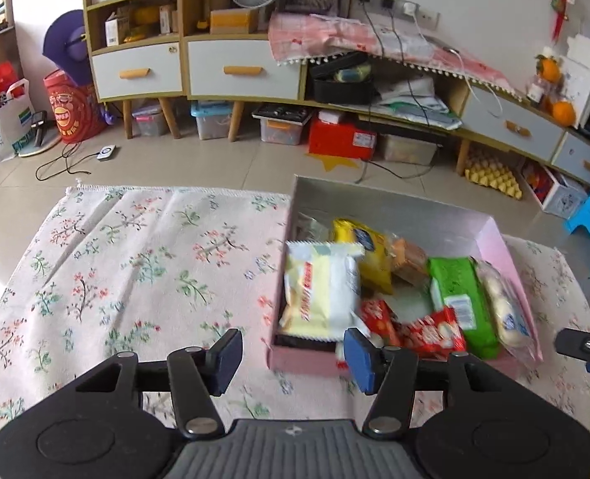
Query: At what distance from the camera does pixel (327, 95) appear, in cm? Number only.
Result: 87.9
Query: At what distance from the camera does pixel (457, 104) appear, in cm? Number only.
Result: 86.8
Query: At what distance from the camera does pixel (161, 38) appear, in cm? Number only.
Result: 76.8
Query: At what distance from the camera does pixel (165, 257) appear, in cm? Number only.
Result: 28.5
